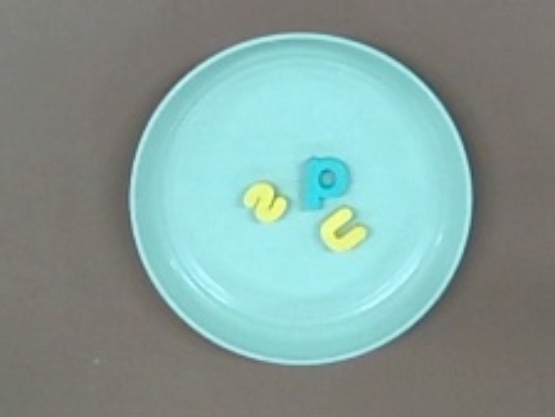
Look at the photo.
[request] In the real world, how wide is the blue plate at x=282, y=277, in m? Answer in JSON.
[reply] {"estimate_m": 0.197}
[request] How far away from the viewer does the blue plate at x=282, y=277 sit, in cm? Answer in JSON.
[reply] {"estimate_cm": 58.3}
